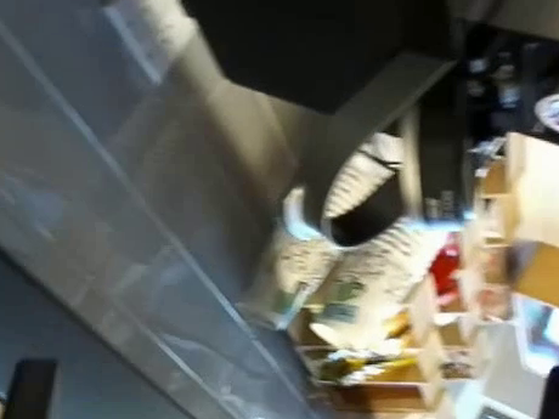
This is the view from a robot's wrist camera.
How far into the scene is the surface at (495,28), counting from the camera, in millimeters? about 638 millimeters
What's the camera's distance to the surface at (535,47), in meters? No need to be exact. about 0.63 meters
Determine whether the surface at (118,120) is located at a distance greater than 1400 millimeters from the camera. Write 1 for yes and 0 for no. 0
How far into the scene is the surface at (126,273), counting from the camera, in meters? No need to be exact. about 1.01 meters
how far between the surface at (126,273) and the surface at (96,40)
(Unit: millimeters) about 287 millimeters
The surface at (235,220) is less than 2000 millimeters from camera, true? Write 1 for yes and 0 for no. 1
